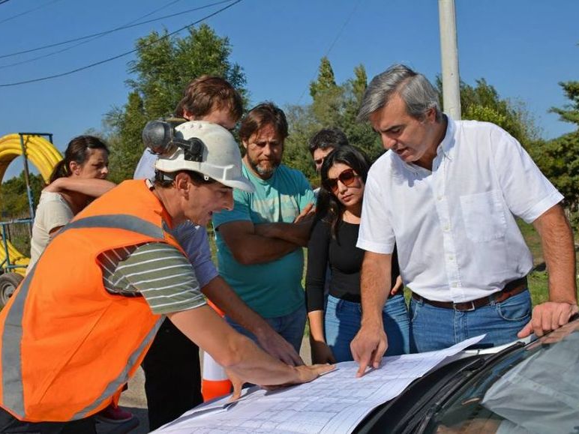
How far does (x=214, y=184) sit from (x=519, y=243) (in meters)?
1.36

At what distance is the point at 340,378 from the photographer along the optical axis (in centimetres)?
208

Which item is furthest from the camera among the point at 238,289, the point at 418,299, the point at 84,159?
the point at 84,159

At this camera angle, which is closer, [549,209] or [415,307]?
[549,209]

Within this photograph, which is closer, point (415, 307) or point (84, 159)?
point (415, 307)

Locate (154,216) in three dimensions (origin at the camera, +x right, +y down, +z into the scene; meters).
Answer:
(-0.40, 0.00, 1.84)

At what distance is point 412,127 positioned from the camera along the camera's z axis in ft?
8.06

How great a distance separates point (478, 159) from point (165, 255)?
1404mm

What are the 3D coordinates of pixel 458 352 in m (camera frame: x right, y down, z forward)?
(0.58, 0.46, 2.11)

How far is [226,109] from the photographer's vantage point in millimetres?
3170

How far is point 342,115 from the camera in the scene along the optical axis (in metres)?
43.8

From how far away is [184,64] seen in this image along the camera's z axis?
2678cm

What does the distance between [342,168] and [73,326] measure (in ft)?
5.87

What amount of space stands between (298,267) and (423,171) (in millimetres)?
1194

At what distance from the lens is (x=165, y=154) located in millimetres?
1935

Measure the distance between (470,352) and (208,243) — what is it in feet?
4.07

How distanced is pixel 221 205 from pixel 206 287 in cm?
69

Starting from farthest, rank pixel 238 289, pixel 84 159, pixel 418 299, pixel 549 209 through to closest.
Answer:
pixel 84 159 → pixel 238 289 → pixel 418 299 → pixel 549 209

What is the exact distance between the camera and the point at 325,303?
3.50 metres

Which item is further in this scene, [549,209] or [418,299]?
[418,299]

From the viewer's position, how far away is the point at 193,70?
86.7 ft

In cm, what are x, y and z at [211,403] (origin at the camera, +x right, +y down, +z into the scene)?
(-27, 64, 213)

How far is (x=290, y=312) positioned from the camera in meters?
3.54
